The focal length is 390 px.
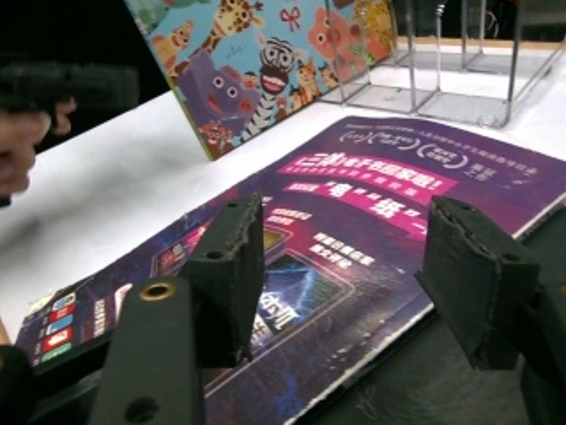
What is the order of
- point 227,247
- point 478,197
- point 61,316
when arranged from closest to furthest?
point 227,247
point 478,197
point 61,316

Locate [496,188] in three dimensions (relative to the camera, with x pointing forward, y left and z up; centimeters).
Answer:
(17.1, -9.9, 1.1)

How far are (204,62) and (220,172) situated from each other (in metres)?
0.095

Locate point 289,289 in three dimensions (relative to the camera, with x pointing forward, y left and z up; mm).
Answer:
(158, -3, -32)

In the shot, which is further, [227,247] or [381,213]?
[381,213]

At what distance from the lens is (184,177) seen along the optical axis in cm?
35.4

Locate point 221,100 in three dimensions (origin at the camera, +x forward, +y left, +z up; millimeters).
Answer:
(355, 55, 102)

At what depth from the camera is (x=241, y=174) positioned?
33.3 cm

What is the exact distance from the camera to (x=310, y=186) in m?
0.225

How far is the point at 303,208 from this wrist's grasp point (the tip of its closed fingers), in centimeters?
9.5

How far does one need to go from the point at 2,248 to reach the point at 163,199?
13.8 centimetres

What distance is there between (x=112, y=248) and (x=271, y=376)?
0.207 meters

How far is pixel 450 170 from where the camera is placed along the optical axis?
19.0cm

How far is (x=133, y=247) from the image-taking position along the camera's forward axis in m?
0.291

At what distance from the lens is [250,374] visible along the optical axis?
0.439ft

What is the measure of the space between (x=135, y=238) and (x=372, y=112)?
0.235 metres

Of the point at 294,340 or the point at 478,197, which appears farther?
the point at 478,197

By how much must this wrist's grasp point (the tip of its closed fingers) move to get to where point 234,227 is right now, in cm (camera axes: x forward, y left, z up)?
(-2.3, 2.9, 0.3)

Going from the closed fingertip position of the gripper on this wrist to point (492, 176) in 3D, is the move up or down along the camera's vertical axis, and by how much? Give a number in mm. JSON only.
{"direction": "up", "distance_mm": 24}

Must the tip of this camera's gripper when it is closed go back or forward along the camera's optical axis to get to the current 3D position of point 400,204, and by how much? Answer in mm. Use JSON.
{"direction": "forward", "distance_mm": 68}

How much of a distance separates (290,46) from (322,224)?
0.256m

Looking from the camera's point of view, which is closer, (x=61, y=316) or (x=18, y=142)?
(x=61, y=316)

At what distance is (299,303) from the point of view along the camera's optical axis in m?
0.151

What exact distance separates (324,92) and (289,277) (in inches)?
11.69

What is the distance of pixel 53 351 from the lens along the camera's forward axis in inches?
7.57

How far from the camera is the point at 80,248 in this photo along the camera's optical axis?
307 millimetres

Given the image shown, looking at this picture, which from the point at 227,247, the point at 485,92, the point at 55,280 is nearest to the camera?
the point at 227,247
